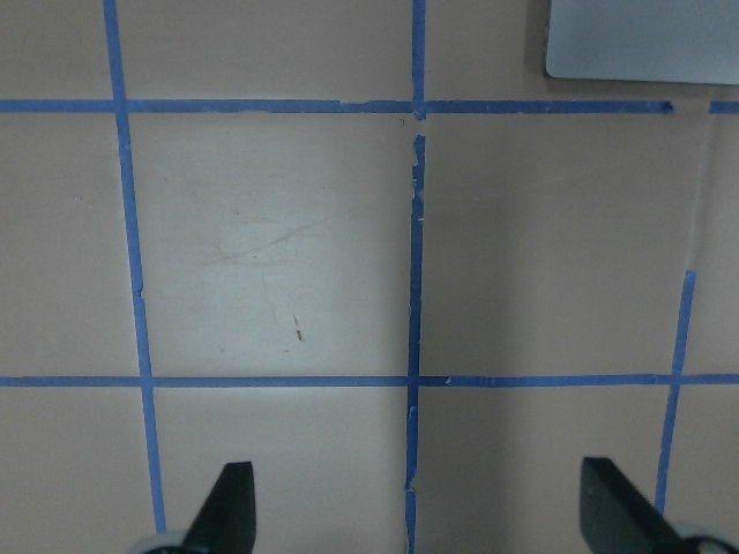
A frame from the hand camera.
Which of these two is further from the camera: the surface at 445,35, the surface at 411,517? The surface at 411,517 is more distant.
From where this photo was taken, how far away is the surface at 46,521? Close to 53.1 cm.
Give me the depth of the surface at 479,324. Approximately 48.3 cm.
Could you work out the distance between the surface at 152,431 and the surface at 445,35? The distance is about 43.0 cm.
Tell me the distance from the camera to the surface at 293,409. Somewhere near 49.9 cm.
